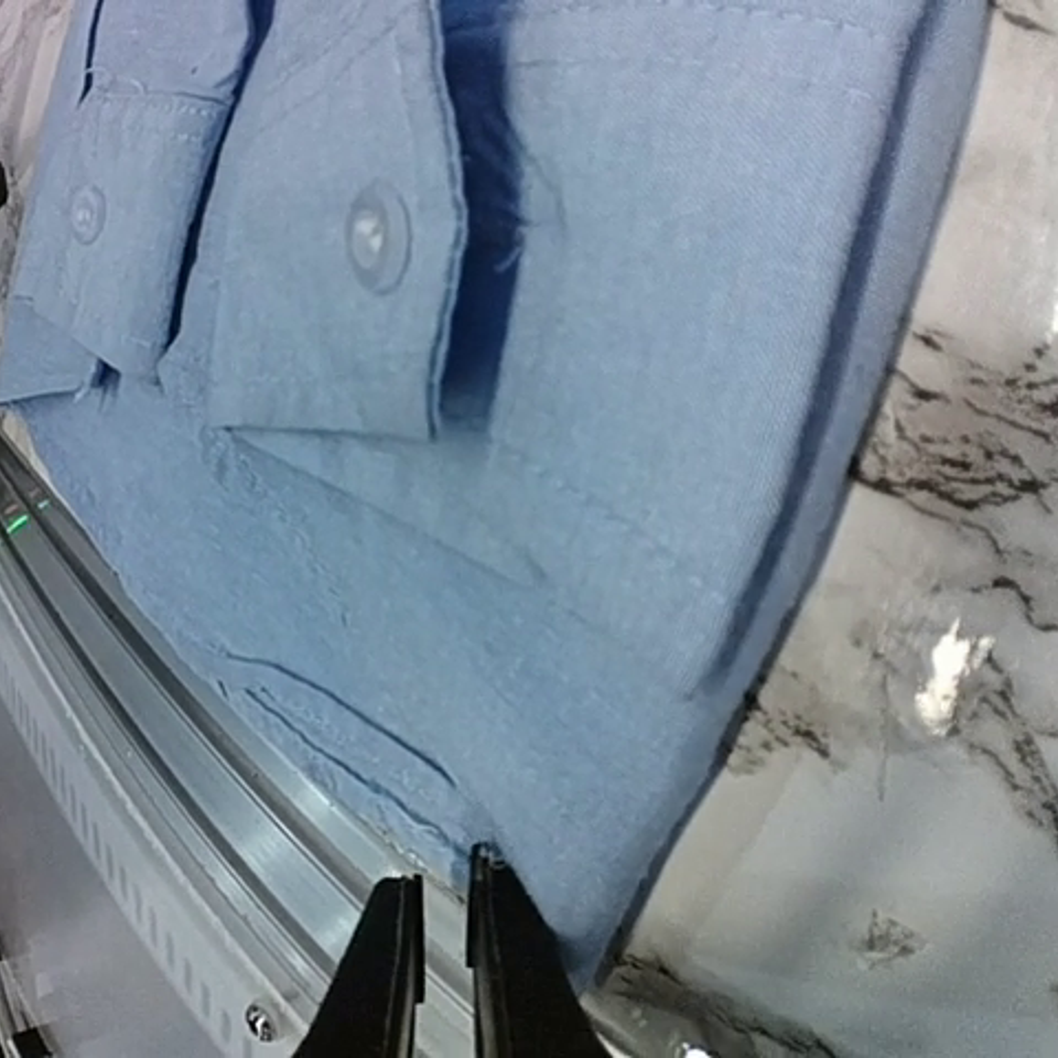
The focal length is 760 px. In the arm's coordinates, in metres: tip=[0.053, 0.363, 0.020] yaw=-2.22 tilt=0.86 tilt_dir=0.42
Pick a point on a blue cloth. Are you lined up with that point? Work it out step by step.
Blue cloth: pixel (472, 320)
Where the gripper would land if lowered vertically: (463, 893)
Offset right in the image ≈ 0.007 m
Offset up in the image ≈ 0.075 m
Image right, in the arm's axes = (cos(yaw), sin(yaw)) = (cos(-2.22), sin(-2.22)) = (-0.605, -0.797)
Image up, in the arm's axes = (-sin(yaw), cos(yaw)) = (0.797, -0.605)
Move = offset right × image right + offset up × image up = 0.007 × (-0.605, -0.797) + 0.075 × (0.797, -0.605) = (0.056, -0.051) m
Target = tip + move = (0.053, 0.363) + (0.056, -0.051) = (0.109, 0.312) m
Distance to move = √(0.056² + (-0.051)²) = 0.076 m
Lined up (within 0.02 m)? 0.076 ≥ 0.02, so no
